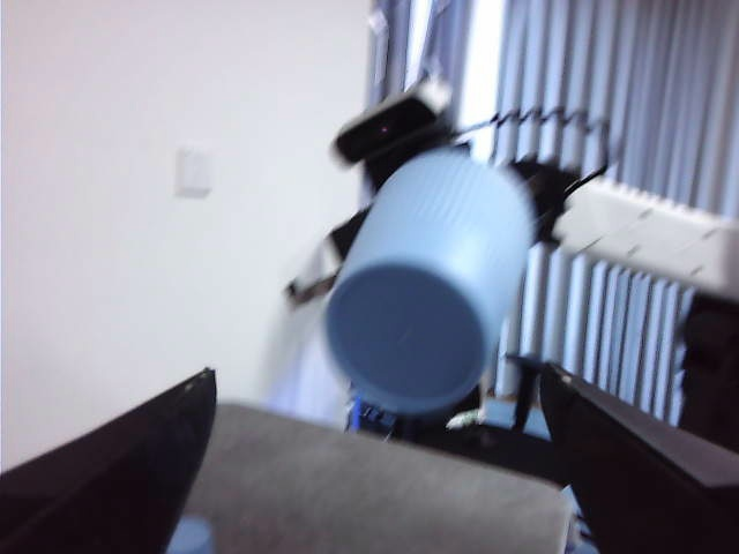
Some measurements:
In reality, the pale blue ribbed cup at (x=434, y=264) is 6.5cm wide.
